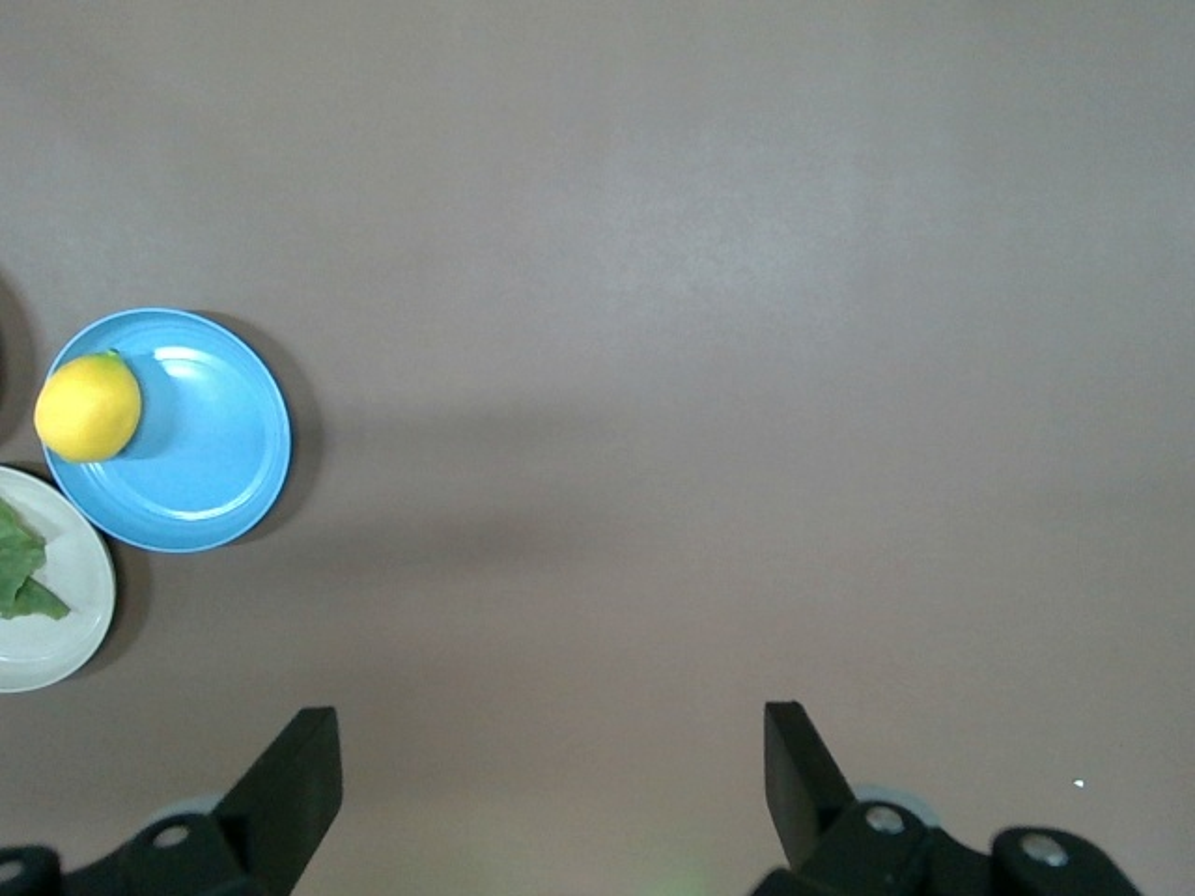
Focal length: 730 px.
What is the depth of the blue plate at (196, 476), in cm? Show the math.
Real size ≈ 19.5 cm
Edges: (161, 549), (177, 311)
Apparent size = sqrt((177 - 161)^2 + (549 - 311)^2) = 239 px
Distance from the camera = focal length * real size / apparent size = 730 * 19.5 / 239 = 59.6 cm
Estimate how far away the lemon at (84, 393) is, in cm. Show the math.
Real size ≈ 7.7 cm
Edges: (78, 356), (96, 459)
Apparent size = sqrt((96 - 78)^2 + (459 - 356)^2) = 105 px
Distance from the camera = focal length * real size / apparent size = 730 * 7.7 / 105 = 53.5 cm
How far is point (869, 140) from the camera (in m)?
0.559
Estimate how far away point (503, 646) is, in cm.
63.0
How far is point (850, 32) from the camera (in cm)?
54.6
